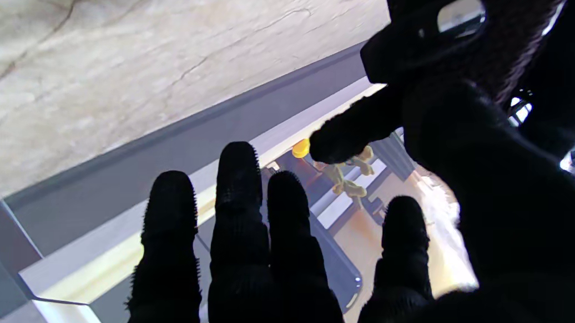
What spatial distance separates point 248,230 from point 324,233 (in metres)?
0.426

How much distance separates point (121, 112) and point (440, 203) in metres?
0.656

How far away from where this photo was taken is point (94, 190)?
394 mm

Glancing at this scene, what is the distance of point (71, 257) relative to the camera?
1.148 feet

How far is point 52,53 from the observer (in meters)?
0.202

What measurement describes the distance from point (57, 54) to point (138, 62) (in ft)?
0.238

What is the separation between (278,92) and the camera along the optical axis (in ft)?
2.028

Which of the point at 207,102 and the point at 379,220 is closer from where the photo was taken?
the point at 207,102

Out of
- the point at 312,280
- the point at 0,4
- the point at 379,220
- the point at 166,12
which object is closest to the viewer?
the point at 312,280

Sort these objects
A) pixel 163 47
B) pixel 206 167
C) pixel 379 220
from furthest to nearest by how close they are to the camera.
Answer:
pixel 379 220 > pixel 206 167 > pixel 163 47

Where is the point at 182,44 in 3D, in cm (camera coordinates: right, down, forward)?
(-9.9, -11.1, 29.1)

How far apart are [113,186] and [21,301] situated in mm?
149

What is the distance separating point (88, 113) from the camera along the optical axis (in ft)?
0.988

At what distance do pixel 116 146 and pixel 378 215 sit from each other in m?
0.459

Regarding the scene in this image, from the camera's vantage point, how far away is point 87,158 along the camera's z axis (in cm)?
40.0

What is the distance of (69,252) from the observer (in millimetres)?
351

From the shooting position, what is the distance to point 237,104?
56.0cm

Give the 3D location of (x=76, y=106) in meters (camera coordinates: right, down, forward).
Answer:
(-0.189, -0.049, 0.276)

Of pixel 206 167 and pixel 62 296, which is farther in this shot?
pixel 206 167

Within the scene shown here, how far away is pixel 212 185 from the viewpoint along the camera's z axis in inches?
18.16

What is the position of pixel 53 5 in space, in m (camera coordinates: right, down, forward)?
(-0.129, -0.086, 0.170)

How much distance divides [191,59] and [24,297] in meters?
0.302
